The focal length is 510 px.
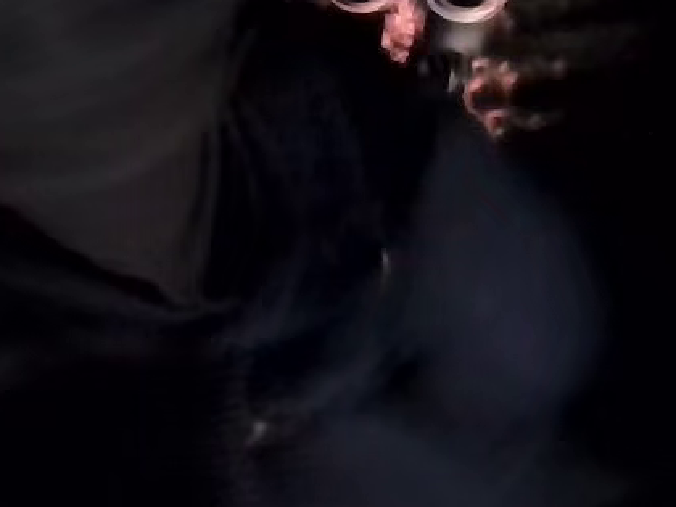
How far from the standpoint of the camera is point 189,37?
6.6cm

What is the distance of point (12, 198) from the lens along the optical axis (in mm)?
74

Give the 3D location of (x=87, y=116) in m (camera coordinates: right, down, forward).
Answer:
(-0.033, -0.018, 0.065)

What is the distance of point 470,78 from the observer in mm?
144

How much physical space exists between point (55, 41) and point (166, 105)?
0.018 metres

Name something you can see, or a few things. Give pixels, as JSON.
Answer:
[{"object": "dim blue cloth", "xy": [493, 356]}]

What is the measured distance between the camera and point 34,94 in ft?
0.195

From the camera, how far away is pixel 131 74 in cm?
6.4

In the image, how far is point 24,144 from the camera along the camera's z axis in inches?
2.59

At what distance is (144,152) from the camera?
7.5cm

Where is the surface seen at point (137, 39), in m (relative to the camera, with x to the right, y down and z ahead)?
(-0.025, -0.027, 0.061)

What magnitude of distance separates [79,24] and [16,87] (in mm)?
12

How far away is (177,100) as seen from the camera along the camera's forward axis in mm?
72

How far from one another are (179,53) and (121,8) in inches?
0.41
